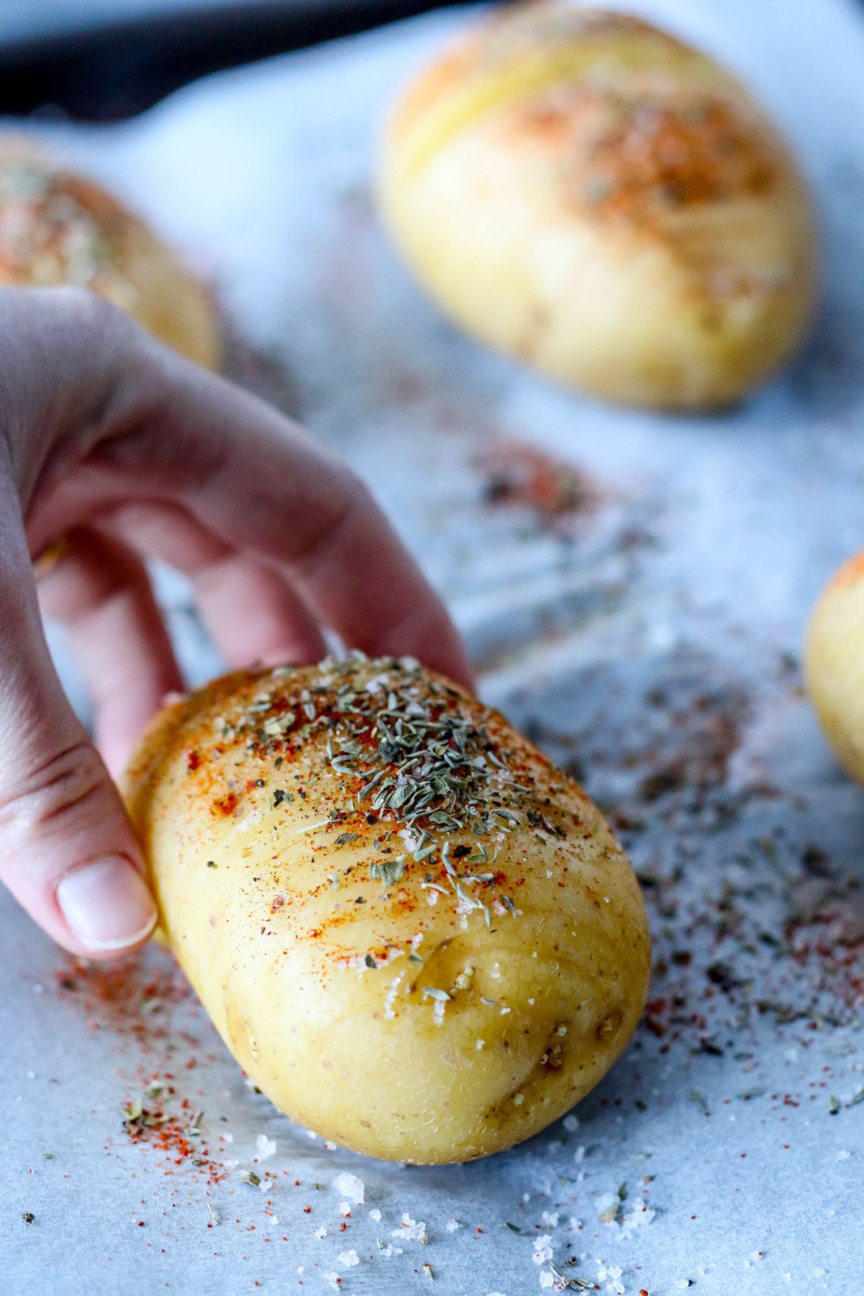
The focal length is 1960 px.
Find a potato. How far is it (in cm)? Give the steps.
Pixel: (391, 905)
Endpoints: (177, 703), (582, 1095)
Apparent size = √((582 - 177)² + (1095 - 703)²) = 564 px
Real size ≈ 7.8 cm
Distance from the camera = focal length × real size / apparent size = 1960 × 7.8 / 564 = 27.1 cm
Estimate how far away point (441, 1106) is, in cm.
26.2
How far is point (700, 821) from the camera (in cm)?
35.5
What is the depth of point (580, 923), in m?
0.270
